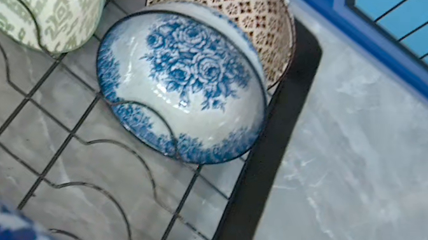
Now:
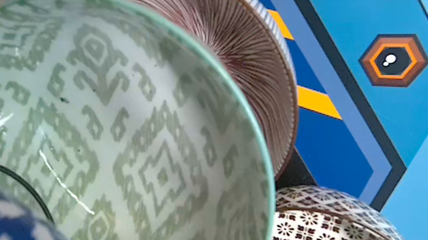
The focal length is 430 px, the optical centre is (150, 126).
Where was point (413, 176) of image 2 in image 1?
out of view
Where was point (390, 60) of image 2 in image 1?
out of view
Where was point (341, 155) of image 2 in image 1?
out of view
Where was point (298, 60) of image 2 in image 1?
out of view
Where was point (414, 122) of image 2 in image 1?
out of view
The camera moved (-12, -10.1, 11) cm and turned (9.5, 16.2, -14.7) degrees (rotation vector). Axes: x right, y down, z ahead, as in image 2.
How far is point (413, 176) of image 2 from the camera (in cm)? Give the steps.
Match in image 1: out of view, so can't triangulate
Estimated depth ≈ 38.7 cm
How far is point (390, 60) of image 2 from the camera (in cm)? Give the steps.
Match in image 1: out of view, so can't triangulate
Estimated depth ≈ 34.2 cm
